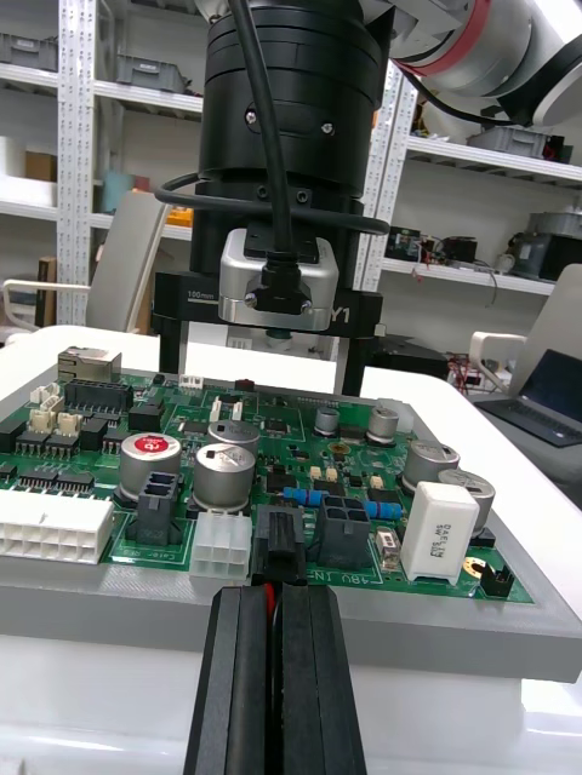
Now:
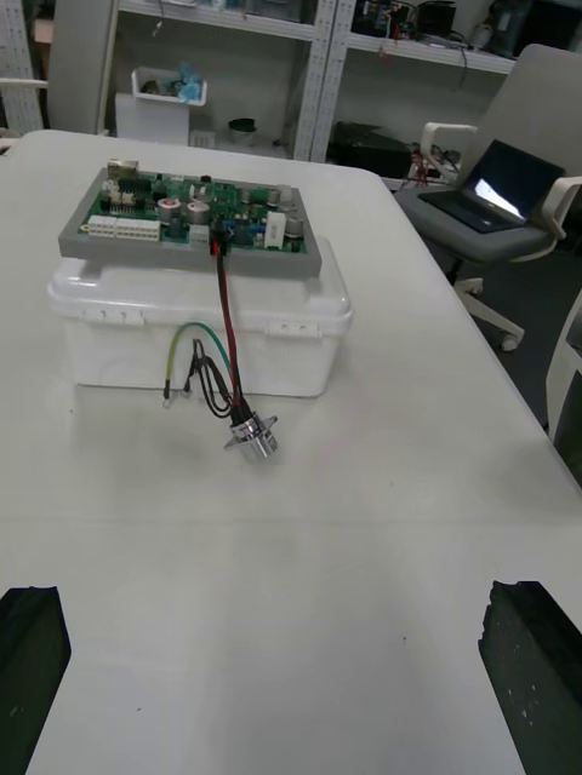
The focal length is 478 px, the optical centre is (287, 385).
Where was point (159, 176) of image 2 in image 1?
[158, 378]
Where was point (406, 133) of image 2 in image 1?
[439, 344]
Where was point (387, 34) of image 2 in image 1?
[418, 259]
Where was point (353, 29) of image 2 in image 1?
[386, 255]
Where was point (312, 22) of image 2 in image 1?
hidden
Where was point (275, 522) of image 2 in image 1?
out of view
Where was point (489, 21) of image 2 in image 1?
[510, 251]
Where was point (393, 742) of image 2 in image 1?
out of view
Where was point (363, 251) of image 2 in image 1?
hidden
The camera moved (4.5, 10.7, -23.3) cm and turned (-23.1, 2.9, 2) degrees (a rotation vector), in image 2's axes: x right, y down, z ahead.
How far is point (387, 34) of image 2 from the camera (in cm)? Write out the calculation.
Match in image 1: (418, 259)
Lens distortion: too large to triangulate
Depth ≈ 221.3 cm
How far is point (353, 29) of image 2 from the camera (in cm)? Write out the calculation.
Match in image 1: (386, 255)
Lens distortion: too large to triangulate
Depth ≈ 219.6 cm
